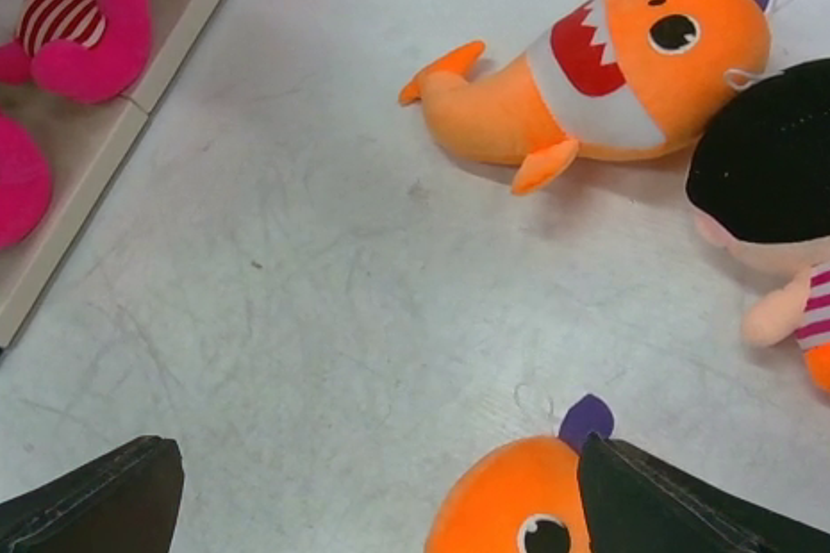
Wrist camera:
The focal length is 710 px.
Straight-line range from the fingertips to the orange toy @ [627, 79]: 299mm.
